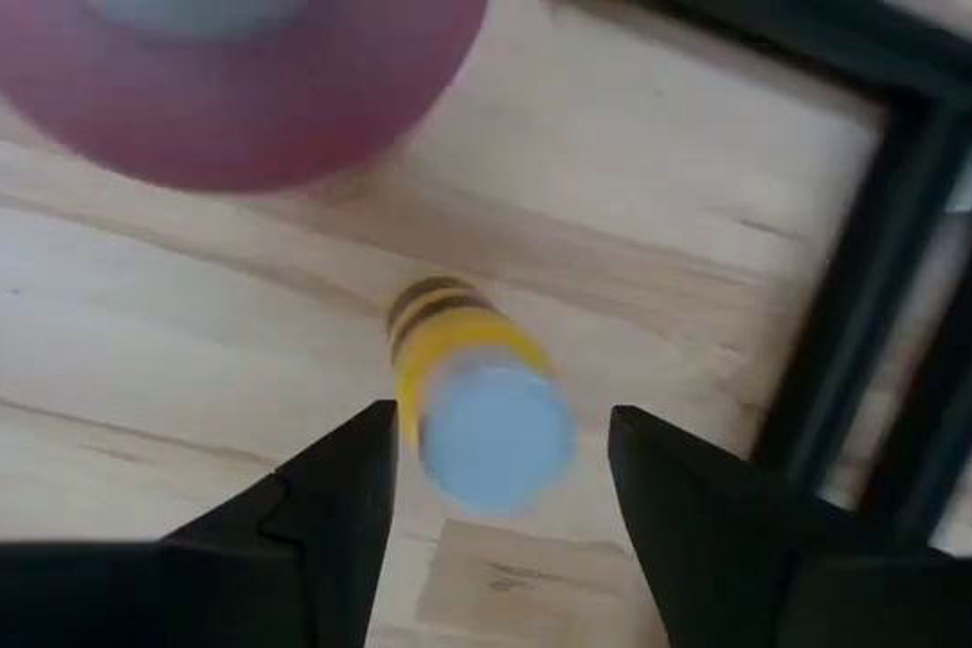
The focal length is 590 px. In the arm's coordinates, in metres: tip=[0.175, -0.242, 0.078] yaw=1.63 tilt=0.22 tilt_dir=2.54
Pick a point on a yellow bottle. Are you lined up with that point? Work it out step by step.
Yellow bottle: at (461, 368)
Going straight down, the gripper lands at: (509, 426)
Offset right in the image ≈ -0.009 m
Offset up in the image ≈ 0.013 m
Image right, in the arm's axes = (cos(yaw), sin(yaw)) = (cos(1.63), sin(1.63)) = (-0.059, 0.998)
Image up, in the arm's axes = (-sin(yaw), cos(yaw)) = (-0.998, -0.059)
Move = offset right × image right + offset up × image up = -0.009 × (-0.059, 0.998) + 0.013 × (-0.998, -0.059) = (-0.012, -0.010) m
New position = tip + move = (0.175, -0.242) + (-0.012, -0.010) = (0.163, -0.252) m
Length of the move = √((-0.012)² + (-0.010)²) = 0.016 m
Lined up (within 0.02 m)? 0.016 < 0.02, so yes
